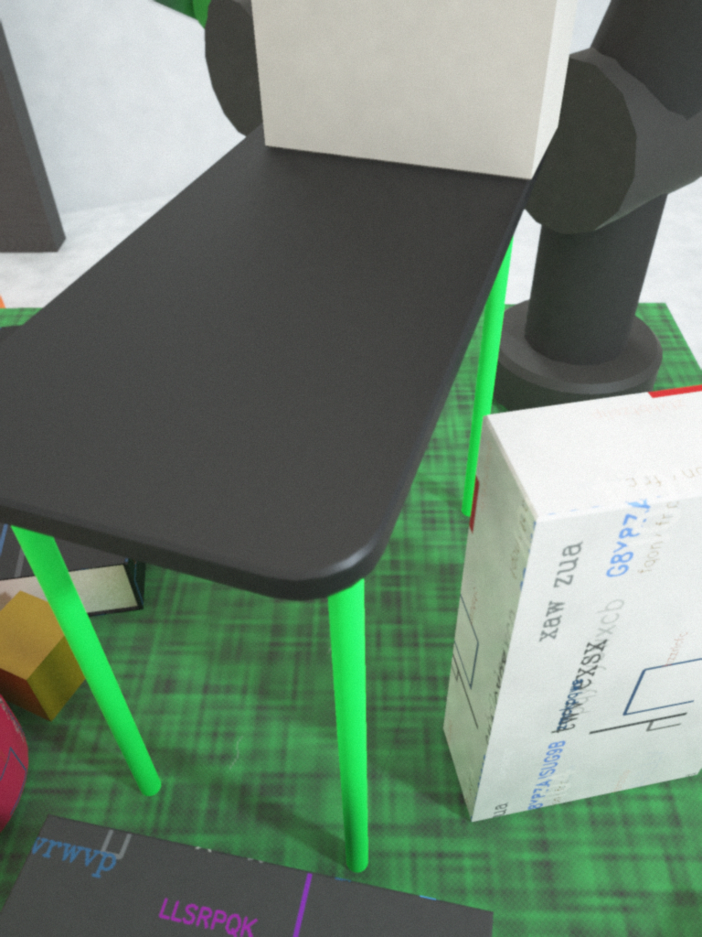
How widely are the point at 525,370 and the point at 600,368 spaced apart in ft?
0.141

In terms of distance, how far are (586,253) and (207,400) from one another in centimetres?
29.1

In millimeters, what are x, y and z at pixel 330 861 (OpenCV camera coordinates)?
(-8, 144, 278)

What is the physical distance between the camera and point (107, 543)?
142mm

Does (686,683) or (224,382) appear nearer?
(224,382)

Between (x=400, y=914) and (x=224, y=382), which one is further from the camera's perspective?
(x=400, y=914)

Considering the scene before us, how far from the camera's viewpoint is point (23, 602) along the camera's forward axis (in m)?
0.325

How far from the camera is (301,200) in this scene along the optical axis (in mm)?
240

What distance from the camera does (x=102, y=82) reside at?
2.336 metres

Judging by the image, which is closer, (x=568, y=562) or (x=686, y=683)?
(x=568, y=562)

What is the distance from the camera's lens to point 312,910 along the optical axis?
0.651 ft

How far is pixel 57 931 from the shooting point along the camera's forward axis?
0.644 ft

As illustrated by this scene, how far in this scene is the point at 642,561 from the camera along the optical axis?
0.624 ft

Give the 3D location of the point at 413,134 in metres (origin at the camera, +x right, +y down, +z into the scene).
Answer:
(0.021, -0.111, 0.251)

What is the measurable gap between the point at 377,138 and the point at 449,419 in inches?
8.89

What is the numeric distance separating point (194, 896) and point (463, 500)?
0.789 feet

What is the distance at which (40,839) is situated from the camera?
213 mm
